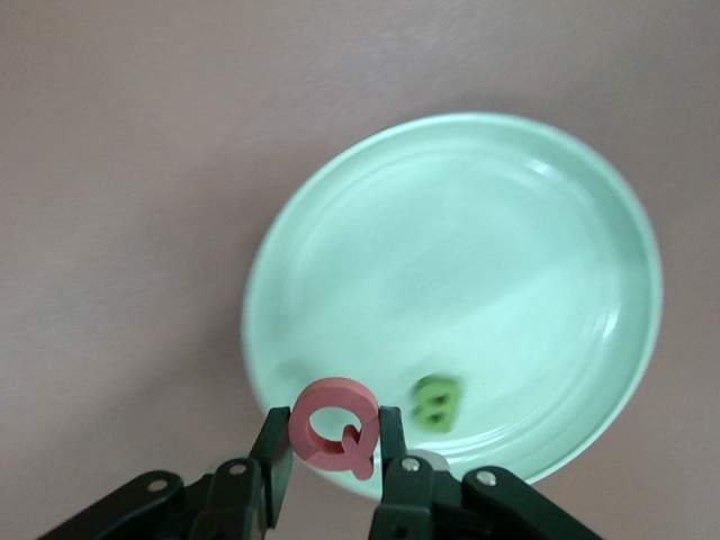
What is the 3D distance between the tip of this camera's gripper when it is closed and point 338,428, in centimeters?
5.8

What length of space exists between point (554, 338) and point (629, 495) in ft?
0.432

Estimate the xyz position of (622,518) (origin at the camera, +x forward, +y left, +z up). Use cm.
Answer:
(27.8, -16.8, -15.9)

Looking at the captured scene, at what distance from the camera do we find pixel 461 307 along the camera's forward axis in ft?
0.746

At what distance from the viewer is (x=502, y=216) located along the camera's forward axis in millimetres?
214

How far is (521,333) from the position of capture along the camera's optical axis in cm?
23.3

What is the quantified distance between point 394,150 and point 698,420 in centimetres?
24.6

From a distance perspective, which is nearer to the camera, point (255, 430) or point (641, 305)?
point (641, 305)

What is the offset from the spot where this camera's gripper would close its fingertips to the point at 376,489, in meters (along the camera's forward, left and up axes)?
(0.066, -0.018, -0.056)

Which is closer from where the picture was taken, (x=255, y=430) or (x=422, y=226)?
(x=422, y=226)

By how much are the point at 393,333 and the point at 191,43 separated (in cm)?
16.6

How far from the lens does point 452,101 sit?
0.665 ft

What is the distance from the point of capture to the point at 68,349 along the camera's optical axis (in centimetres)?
22.6

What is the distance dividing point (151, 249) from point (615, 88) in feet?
0.778

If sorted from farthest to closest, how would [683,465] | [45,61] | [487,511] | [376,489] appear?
[683,465] > [376,489] > [45,61] > [487,511]

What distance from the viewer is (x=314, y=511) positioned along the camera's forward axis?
10.32 inches

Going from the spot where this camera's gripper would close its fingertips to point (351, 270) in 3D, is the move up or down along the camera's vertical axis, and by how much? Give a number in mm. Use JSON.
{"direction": "up", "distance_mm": 60}

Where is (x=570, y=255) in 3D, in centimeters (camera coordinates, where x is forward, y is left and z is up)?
(22.0, -10.6, 0.8)

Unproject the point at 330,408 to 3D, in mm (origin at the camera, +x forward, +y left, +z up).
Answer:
(219, 16, -69)

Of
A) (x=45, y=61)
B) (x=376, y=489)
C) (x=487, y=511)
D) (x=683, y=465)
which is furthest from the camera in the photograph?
(x=683, y=465)

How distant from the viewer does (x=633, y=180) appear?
0.217 m

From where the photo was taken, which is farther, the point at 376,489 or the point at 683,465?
the point at 683,465

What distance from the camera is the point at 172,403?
237 mm

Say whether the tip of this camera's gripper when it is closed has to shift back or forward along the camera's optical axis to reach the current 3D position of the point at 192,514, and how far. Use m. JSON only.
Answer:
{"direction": "back", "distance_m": 0.059}

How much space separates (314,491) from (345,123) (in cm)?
20.9

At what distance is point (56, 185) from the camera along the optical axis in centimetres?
20.3

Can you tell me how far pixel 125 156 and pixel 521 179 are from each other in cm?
18.7
